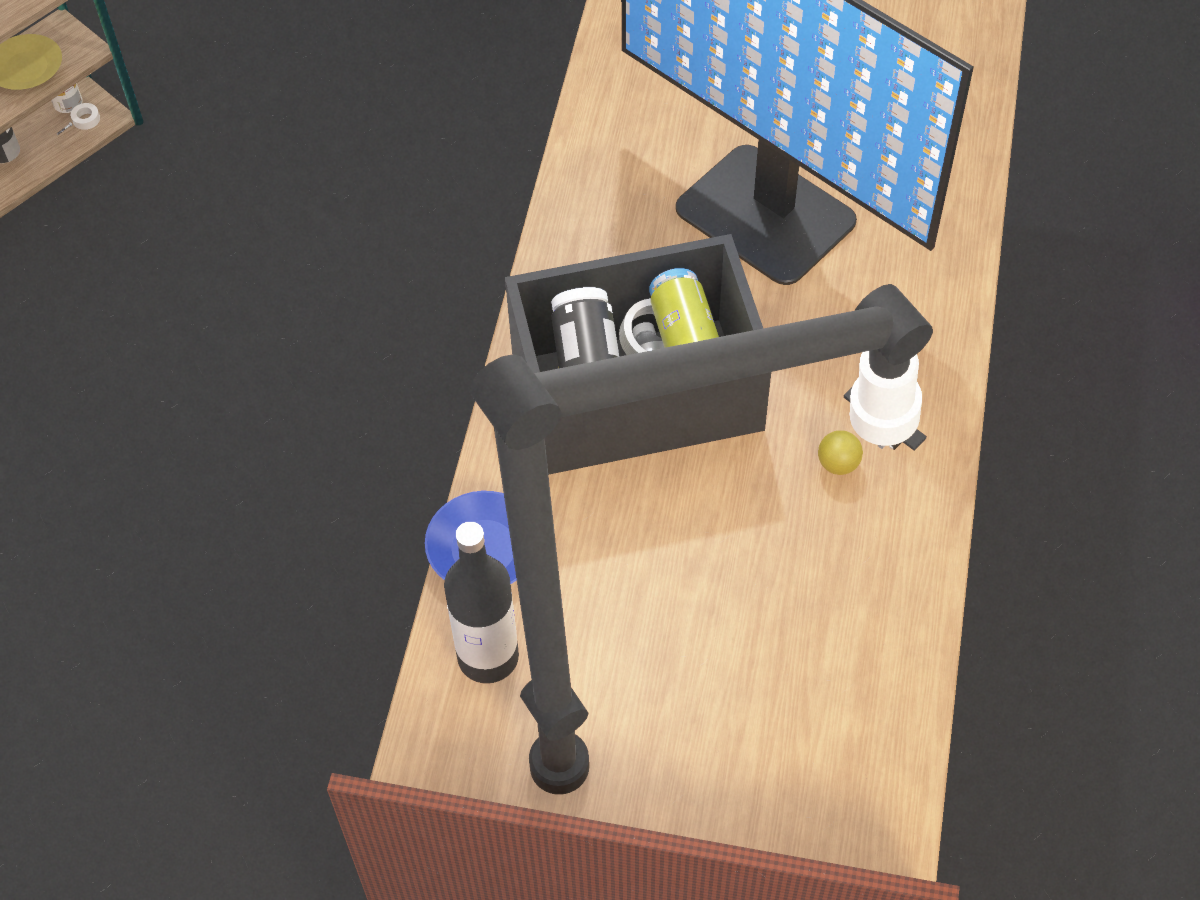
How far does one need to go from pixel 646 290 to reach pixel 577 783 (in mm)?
668

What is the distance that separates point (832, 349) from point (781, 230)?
91.4cm

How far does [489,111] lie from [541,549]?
2361mm

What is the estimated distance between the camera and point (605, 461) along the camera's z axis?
2427 mm

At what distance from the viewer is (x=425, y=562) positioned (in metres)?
3.346

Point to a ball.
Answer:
[840, 452]

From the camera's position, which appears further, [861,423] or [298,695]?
[298,695]

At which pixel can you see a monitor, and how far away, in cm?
[810,114], 240.9 cm

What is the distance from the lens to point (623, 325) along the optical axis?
2.414 metres

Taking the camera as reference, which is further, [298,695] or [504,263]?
[504,263]

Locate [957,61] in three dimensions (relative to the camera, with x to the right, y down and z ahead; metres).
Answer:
(0.413, -0.449, 2.147)

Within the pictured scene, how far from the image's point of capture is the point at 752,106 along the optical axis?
2488 millimetres

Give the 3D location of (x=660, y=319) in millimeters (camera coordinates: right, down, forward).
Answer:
(77, -167, 2373)

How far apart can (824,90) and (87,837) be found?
1.734 m

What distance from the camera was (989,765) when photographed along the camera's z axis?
122.86 inches

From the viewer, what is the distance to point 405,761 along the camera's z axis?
2212 mm

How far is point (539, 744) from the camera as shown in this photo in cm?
218.3

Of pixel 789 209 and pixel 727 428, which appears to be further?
pixel 789 209

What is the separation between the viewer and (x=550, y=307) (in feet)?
7.994
